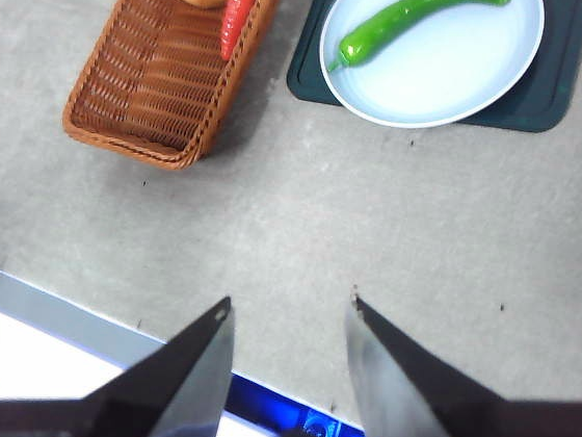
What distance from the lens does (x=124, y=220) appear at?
21.02 inches

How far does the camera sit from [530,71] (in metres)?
0.416

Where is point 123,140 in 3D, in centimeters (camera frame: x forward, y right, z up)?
(48.1, -17.2, 7.9)

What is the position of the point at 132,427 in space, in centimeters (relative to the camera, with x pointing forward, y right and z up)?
(6.4, -2.2, -2.9)

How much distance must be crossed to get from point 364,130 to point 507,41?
14.8 centimetres

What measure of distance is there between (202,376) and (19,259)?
570mm

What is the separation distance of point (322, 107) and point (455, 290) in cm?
22.4

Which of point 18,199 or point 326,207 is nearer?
point 326,207

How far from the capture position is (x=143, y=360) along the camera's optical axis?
0.092 metres

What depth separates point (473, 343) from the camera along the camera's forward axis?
37.6 centimetres

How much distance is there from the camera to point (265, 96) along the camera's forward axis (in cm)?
51.3

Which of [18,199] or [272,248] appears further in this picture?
[18,199]

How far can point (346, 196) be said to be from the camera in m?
0.449

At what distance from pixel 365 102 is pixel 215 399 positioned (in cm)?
39.6

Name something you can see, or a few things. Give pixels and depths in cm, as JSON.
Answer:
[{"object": "plate", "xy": [471, 75], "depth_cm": 43.2}]

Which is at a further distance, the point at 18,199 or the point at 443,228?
the point at 18,199

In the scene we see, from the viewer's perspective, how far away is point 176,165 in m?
0.451

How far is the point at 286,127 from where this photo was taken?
0.493m
